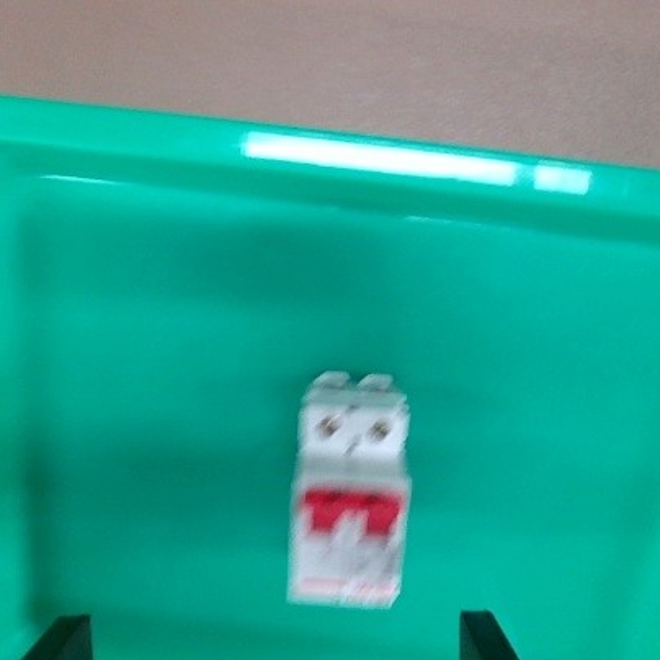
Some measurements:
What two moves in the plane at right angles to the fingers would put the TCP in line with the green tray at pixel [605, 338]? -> right by 125 millimeters and up by 71 millimeters
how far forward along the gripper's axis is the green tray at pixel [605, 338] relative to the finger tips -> about 92 millimeters
